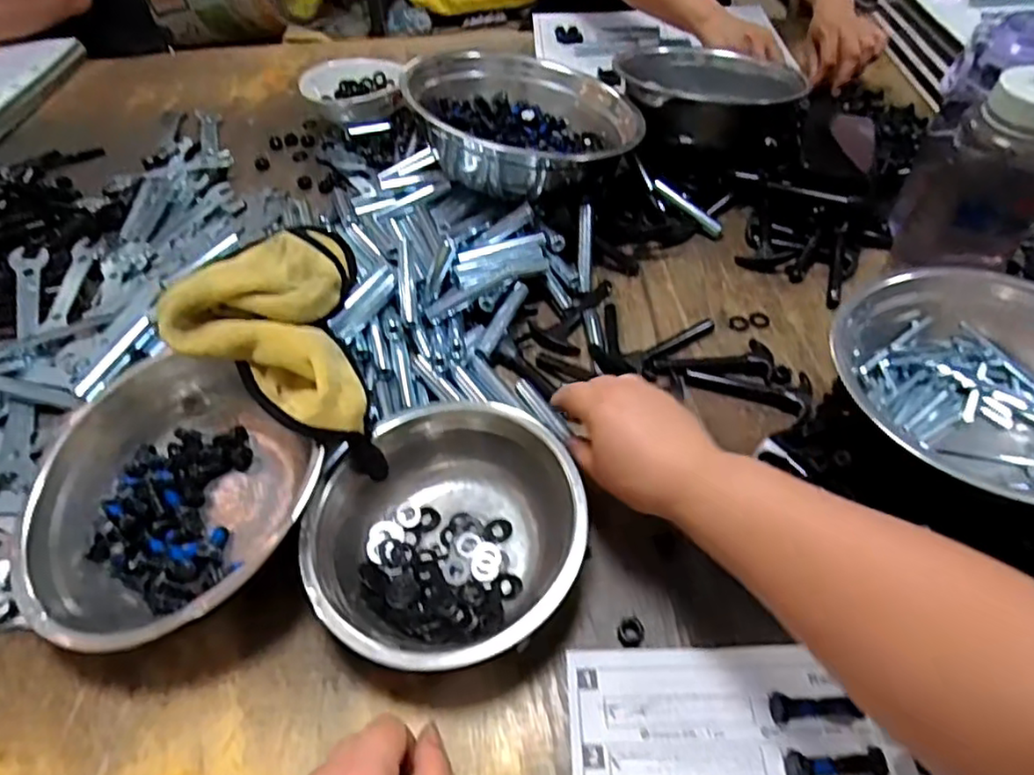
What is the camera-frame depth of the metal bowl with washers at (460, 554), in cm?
44.8
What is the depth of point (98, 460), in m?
0.42
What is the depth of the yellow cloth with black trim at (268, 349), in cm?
51.5
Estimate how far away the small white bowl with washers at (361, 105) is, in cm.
88.2
